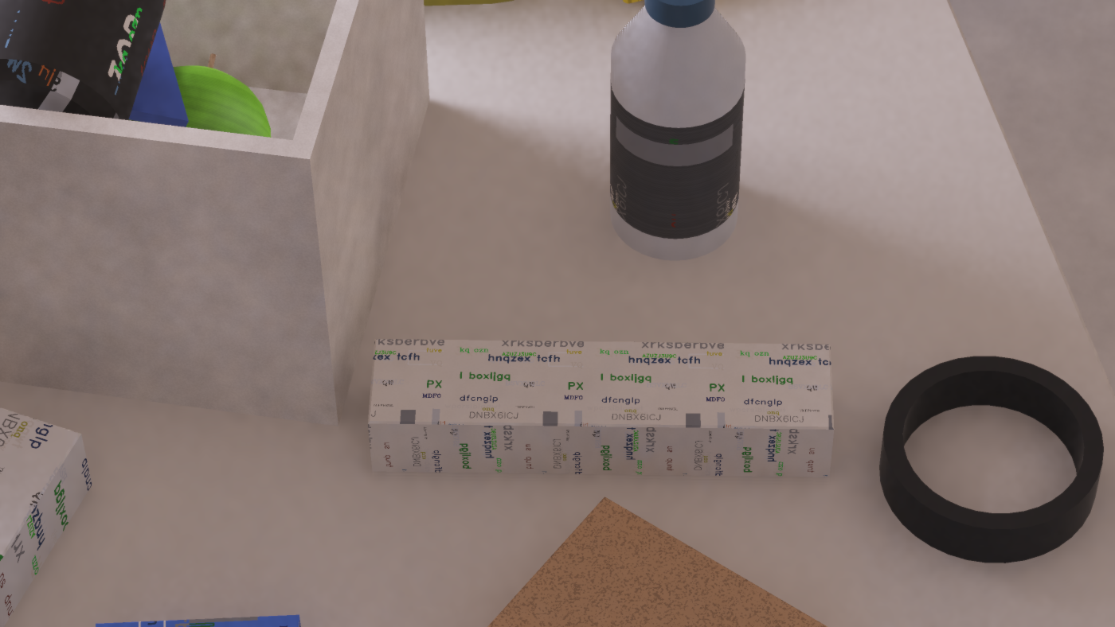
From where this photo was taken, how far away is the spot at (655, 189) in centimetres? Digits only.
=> 134
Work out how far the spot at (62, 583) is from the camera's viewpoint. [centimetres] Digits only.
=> 126
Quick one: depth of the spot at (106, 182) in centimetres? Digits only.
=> 122
